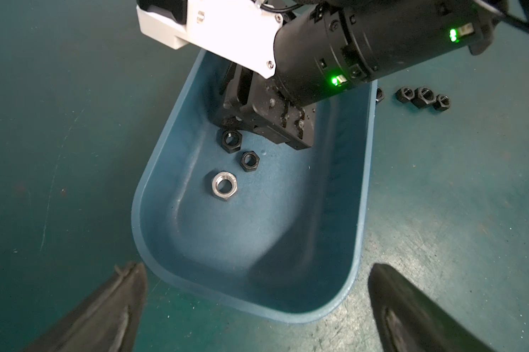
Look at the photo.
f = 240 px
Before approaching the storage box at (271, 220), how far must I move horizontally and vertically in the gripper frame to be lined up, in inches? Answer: right: 0.5 in; down: 3.0 in
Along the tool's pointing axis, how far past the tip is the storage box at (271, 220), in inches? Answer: about 4.3 in
